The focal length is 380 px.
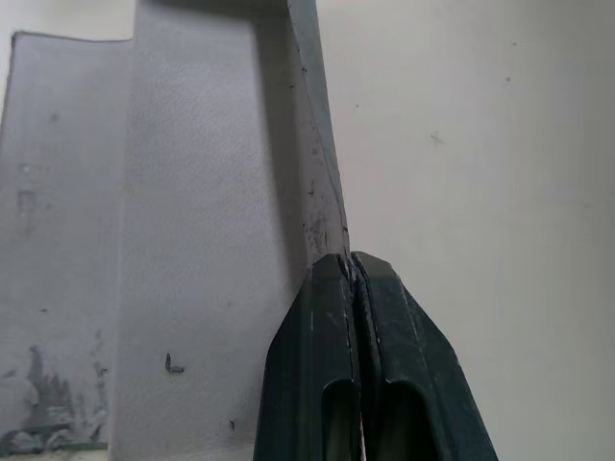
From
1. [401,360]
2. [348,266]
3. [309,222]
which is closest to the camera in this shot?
[401,360]

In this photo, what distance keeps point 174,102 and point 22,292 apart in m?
0.078

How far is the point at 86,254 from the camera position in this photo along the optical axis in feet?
0.382

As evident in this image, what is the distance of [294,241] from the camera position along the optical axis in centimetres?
10.8

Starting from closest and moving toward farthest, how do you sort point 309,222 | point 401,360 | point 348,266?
1. point 401,360
2. point 348,266
3. point 309,222

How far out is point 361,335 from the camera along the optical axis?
0.068 metres

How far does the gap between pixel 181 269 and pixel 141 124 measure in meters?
0.057

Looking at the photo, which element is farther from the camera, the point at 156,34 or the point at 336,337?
the point at 156,34

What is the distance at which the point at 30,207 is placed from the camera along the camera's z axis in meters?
0.130

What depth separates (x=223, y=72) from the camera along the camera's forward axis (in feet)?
0.423

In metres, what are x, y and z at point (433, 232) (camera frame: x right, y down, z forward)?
(0.039, 0.000, 0.116)

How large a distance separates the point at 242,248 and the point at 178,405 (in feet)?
0.142

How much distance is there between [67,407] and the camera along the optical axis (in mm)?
103

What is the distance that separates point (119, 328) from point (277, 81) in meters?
0.090

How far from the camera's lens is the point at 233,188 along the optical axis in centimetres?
11.5

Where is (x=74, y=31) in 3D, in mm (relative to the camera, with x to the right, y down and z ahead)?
(-96, -83, 154)

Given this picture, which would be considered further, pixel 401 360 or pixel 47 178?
pixel 47 178

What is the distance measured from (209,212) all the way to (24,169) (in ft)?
0.263

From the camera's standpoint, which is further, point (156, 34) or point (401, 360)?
point (156, 34)

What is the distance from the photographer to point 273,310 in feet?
0.324

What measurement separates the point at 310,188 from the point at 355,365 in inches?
2.37

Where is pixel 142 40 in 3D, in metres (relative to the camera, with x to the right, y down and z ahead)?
(-0.062, -0.072, 0.141)

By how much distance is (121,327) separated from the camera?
0.344 ft
